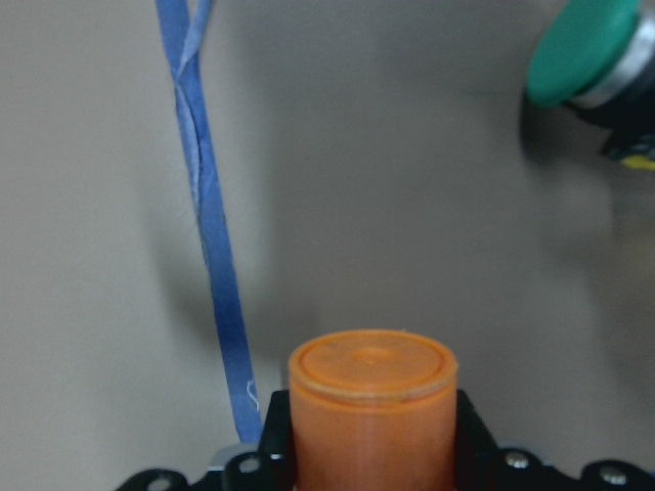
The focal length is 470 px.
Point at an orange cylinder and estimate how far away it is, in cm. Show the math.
Location: (374, 398)
Edges: (291, 410), (455, 410)
Size in the image = 455 − 291 = 164 px
Real size ≈ 4.4 cm
Distance from the camera = focal length × real size / size in the image = 470 × 4.4 / 164 = 12.6 cm
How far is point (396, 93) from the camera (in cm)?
17.8
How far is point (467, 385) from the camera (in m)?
0.196
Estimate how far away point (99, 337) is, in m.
0.190
